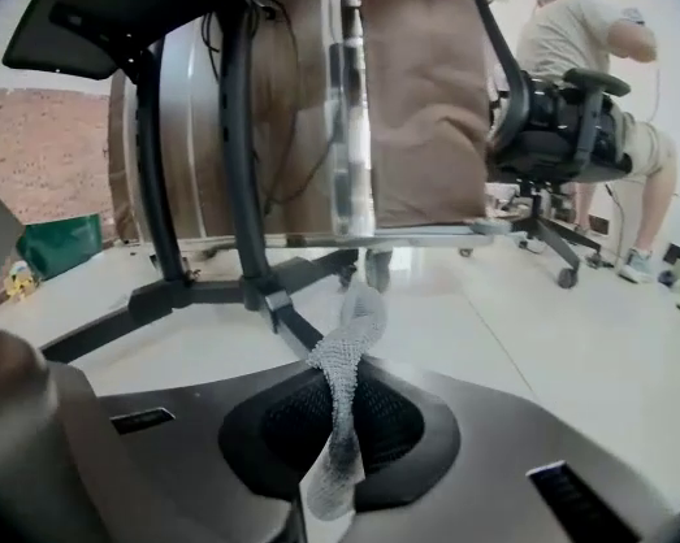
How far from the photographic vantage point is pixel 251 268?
13.24 inches

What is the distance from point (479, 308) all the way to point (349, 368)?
0.43 meters

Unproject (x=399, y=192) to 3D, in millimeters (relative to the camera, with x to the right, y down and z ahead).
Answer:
(120, -158, 365)

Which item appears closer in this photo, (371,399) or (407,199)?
(371,399)

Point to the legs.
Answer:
(180, 300)

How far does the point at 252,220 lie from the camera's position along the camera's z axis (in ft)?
0.98

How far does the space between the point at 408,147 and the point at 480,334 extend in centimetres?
39.2

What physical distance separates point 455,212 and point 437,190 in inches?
2.58

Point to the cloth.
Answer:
(346,351)

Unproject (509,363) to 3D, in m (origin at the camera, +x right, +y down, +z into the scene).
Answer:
(0.288, 0.166, 0.260)

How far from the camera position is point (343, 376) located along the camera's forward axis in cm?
9.5

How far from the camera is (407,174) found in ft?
1.13

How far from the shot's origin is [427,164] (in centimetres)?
33.0

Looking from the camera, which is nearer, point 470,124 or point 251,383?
point 251,383

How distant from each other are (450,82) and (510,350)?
525mm

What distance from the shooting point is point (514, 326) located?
320 millimetres

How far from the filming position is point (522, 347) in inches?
10.84

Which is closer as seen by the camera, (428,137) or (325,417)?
(325,417)

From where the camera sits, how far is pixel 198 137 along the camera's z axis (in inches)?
13.91
